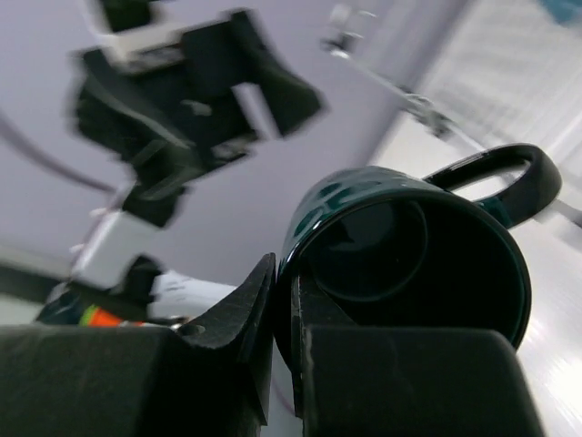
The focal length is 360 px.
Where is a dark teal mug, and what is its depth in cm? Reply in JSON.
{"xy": [405, 252], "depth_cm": 19.8}
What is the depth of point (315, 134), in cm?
78.7
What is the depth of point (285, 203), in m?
0.856
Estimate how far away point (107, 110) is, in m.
0.227
